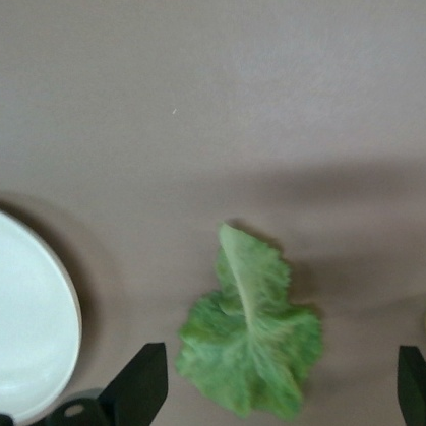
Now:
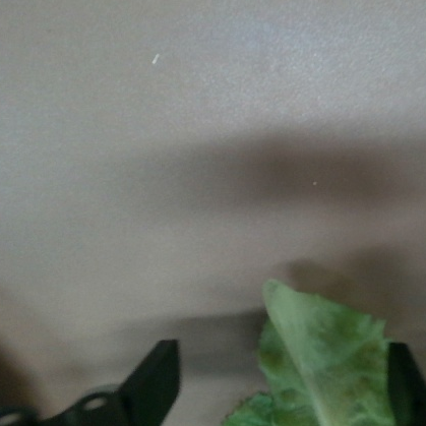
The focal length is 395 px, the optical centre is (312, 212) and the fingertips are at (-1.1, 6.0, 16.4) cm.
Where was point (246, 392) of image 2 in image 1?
[207, 289]
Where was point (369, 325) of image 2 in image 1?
[268, 249]
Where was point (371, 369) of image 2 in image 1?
[269, 273]
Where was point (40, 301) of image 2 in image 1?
[100, 231]
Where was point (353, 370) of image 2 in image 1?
[259, 273]
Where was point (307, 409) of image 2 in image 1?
[238, 296]
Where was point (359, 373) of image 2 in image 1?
[262, 275]
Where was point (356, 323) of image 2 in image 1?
[261, 247]
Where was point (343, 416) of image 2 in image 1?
[254, 298]
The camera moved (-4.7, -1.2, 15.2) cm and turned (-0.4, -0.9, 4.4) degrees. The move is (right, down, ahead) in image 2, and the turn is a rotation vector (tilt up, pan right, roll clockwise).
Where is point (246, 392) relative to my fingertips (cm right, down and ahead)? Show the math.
Match in image 1: (207, 289)
Lens distortion: small
Without the rotation = (207, 289) rotated by (0.4, 0.9, -4.4) degrees = (220, 293)
Disparity in y = 293 - 392 = -99 px
Pixels from centre = 293 - 212 = 81 px
Depth = (focal length * move down - pixels from centre * move ahead) / disparity = (395 * (-1.2) - 81 * 15.2) / (-99) = (-474 - 1231.2) / (-99) = -1705.2 / (-99) = 17.2 cm
Right of the camera = (x - centre x) * depth / focal length = (246 - 312) * 17.2 / 395 = -2.9 cm
Down from the camera = (y - centre y) * depth / focal length = (392 - 212) * 17.2 / 395 = 7.8 cm
From the fingertips = (right, down, depth) - fingertips = (-2.9, 7.8, 17.2) - (-1.1, 6.0, 16.4) = (-1.8, 1.8, 0.8) cm
Between the fingers? no
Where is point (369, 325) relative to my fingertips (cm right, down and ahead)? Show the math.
Match in image 1: (268, 249)
Lens distortion: small
Without the rotation = (268, 249) rotated by (0.4, 0.9, -4.4) degrees = (277, 249)
Disparity in x = 277 - 369 = -92 px
Pixels from centre = 277 - 312 = -35 px
Depth = (focal length * move right - pixels from centre * move ahead) / disparity = (395 * (-4.7) - (-35) * 15.2) / (-92) = (-1856.5 - (-532)) / (-92) = -1324.5 / (-92) = 14.4 cm
Right of the camera = (x - centre x) * depth / focal length = (369 - 312) * 14.4 / 395 = 2.1 cm
Down from the camera = (y - centre y) * depth / focal length = (325 - 212) * 14.4 / 395 = 4.1 cm
From the fingertips = (right, down, depth) - fingertips = (2.1, 4.1, 14.4) - (-1.1, 6.0, 16.4) = (3.2, -1.9, -2.0) cm
Between the fingers? no
